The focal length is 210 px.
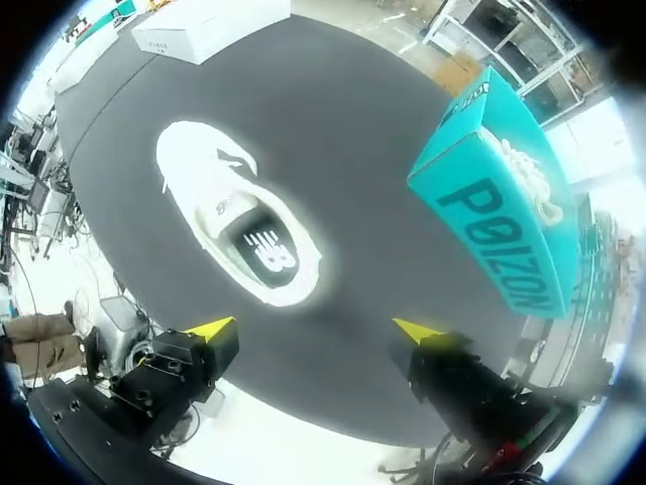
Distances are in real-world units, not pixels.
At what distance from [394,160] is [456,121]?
0.12 meters

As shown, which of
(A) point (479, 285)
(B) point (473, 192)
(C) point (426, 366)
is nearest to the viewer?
(C) point (426, 366)

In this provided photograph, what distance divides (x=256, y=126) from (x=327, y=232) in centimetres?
19.0

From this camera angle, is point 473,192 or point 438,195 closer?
point 473,192

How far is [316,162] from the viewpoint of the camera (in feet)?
0.92

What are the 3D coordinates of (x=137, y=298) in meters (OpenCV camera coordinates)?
(-0.277, 0.083, 0.237)

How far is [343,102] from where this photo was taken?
29.3 cm

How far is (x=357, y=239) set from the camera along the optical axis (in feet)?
0.91

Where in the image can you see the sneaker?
(243,228)

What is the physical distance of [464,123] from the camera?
16.9 centimetres

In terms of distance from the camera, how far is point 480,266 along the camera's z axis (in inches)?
11.65

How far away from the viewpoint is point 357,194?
0.28 metres

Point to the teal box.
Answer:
(505, 202)

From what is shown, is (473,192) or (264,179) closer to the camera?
(473,192)

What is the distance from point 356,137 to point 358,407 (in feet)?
1.38

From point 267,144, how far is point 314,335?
0.27 m

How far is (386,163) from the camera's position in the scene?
291mm

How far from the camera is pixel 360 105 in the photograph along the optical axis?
11.65 inches

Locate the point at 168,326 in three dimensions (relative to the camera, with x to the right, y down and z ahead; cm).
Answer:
(-21.7, 12.0, 24.0)
